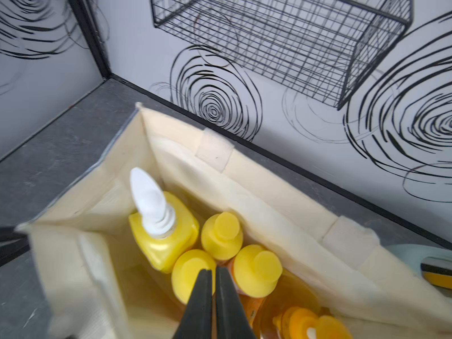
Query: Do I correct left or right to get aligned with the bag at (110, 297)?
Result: left
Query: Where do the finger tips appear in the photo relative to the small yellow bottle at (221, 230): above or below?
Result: below
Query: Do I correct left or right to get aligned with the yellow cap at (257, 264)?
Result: right
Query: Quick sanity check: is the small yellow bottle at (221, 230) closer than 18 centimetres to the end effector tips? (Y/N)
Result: Y
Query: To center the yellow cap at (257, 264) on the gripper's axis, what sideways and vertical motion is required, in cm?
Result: right 4.4 centimetres, down 7.9 centimetres
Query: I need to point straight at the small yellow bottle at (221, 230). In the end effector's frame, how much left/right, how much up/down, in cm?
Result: right 0.8 centimetres, down 5.9 centimetres
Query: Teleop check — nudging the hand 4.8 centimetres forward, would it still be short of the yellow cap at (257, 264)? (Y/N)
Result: Y
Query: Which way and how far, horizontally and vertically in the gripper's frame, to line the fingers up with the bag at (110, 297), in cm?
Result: left 9.4 centimetres, down 8.7 centimetres
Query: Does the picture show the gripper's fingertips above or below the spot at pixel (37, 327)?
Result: above
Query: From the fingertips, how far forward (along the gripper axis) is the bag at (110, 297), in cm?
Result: ~4.2 centimetres
